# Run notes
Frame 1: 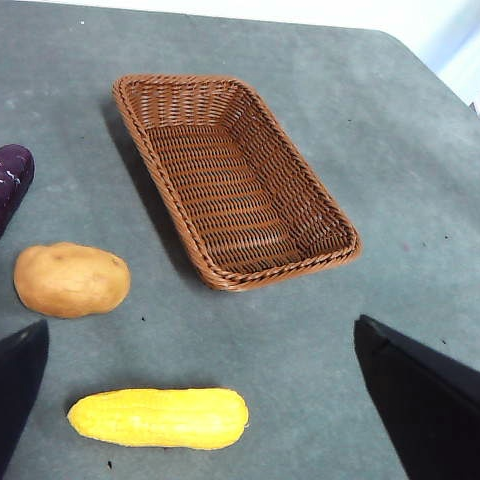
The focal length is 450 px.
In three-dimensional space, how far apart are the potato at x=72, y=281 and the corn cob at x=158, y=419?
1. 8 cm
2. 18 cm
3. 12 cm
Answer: 3. 12 cm
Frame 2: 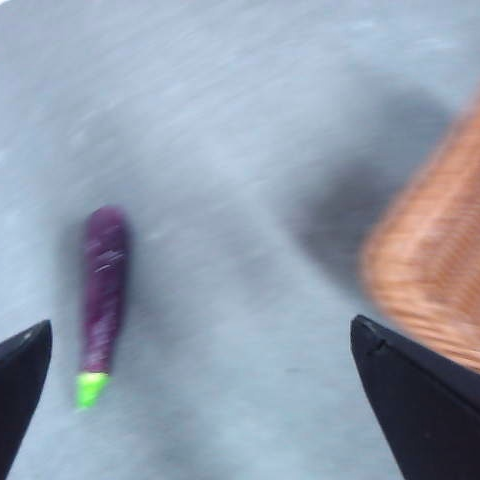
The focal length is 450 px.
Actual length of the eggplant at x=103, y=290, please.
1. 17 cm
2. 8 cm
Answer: 1. 17 cm
